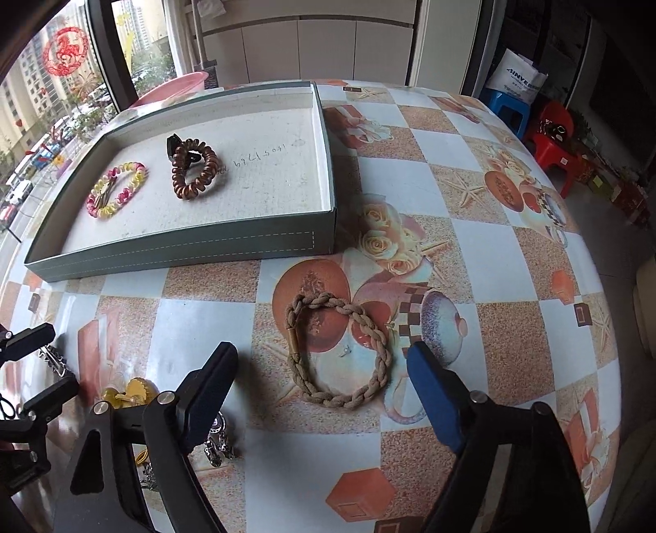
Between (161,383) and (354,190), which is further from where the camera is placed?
(354,190)

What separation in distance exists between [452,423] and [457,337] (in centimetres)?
6.9

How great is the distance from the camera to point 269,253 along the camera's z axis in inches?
5.47

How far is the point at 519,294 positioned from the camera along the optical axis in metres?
0.132

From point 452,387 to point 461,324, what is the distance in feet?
0.198

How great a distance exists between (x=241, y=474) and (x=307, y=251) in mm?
124

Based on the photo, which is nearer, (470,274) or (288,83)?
(470,274)

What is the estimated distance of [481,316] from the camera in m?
0.126

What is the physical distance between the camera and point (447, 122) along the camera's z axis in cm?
23.2

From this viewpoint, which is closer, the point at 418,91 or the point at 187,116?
the point at 187,116

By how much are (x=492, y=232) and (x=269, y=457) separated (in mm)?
203

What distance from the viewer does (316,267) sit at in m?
0.142

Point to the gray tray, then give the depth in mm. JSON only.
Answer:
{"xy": [181, 250], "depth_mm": 127}

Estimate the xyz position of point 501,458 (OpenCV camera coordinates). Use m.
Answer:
(0.100, 0.099, 0.086)

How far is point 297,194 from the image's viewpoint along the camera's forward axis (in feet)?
0.545

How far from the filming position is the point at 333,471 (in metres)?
0.092

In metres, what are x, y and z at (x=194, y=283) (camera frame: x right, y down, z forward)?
(-0.076, 0.002, 0.138)

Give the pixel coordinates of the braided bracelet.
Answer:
(338, 355)

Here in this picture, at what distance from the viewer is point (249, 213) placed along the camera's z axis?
6.20 inches
